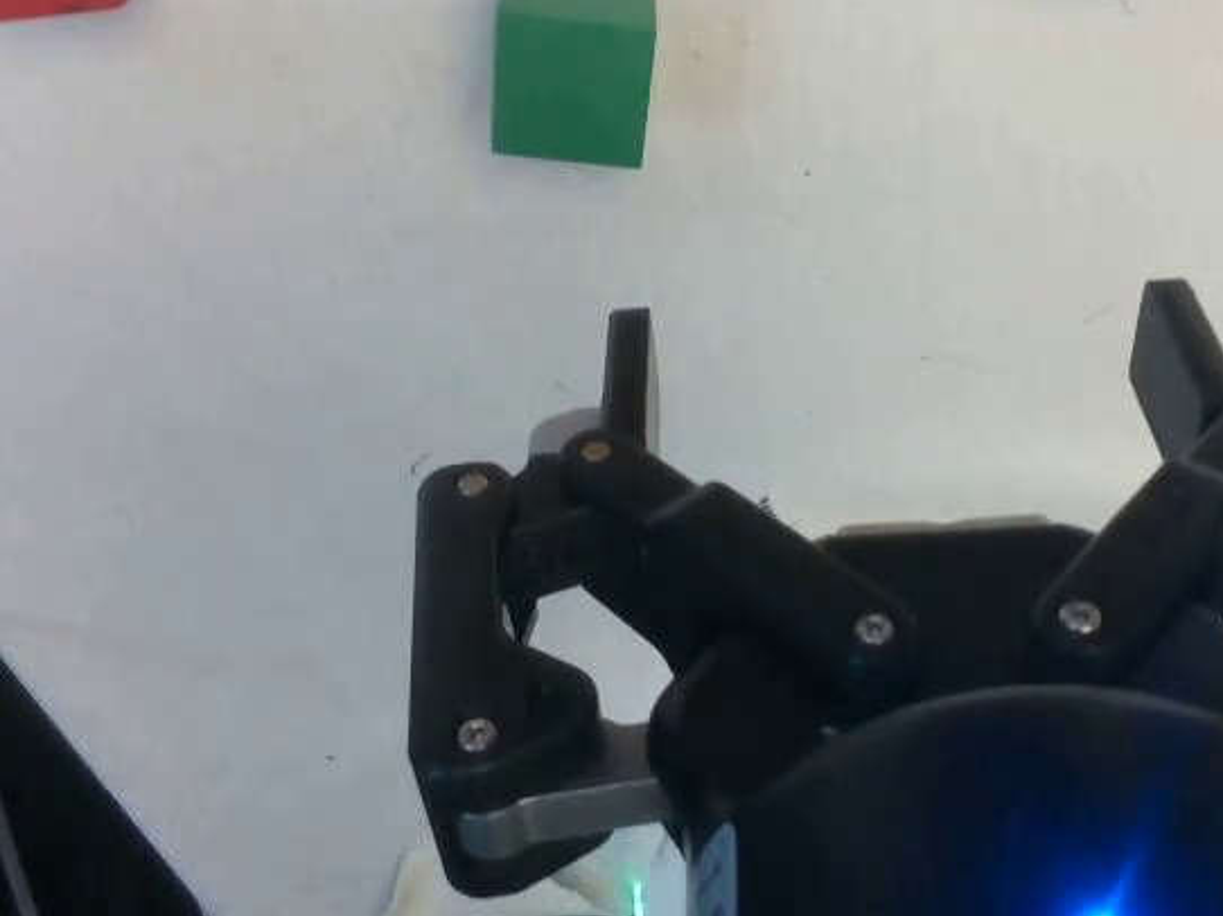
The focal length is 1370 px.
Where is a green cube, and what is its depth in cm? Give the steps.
Pixel: (574, 16)
Edges: (497, 51), (651, 67)
Size in the image = sqrt((651 - 497)^2 + (67 - 51)^2) = 155 px
True size ≈ 4.9 cm
Distance = focal length * true size / size in the image = 1370 * 4.9 / 155 = 43.3 cm
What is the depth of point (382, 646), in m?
0.680
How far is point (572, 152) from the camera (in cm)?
45.6
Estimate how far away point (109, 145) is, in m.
0.498
